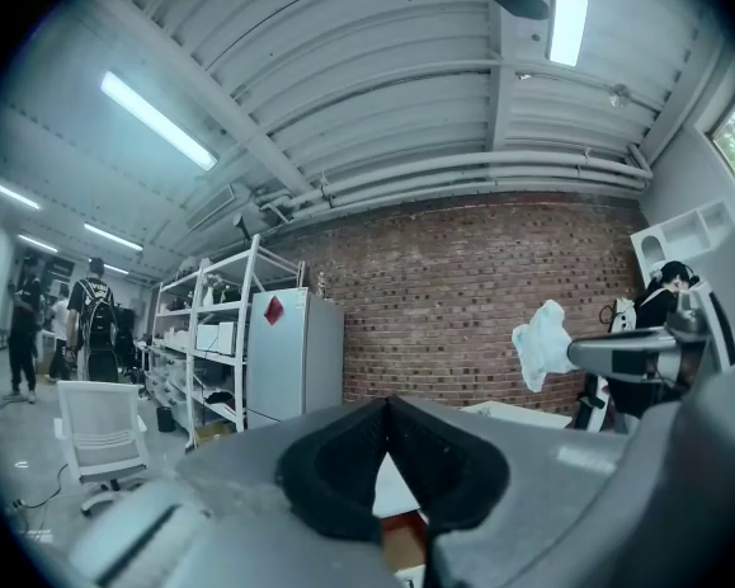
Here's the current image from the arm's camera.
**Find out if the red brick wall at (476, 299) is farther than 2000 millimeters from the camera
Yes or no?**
No

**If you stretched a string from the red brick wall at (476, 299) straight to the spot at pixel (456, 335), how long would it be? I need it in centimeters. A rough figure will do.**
31

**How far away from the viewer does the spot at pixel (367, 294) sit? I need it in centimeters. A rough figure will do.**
160

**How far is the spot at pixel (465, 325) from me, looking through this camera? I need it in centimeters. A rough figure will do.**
126

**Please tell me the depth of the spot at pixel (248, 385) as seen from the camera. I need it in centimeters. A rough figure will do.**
111

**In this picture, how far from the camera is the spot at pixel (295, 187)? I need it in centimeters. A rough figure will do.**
171

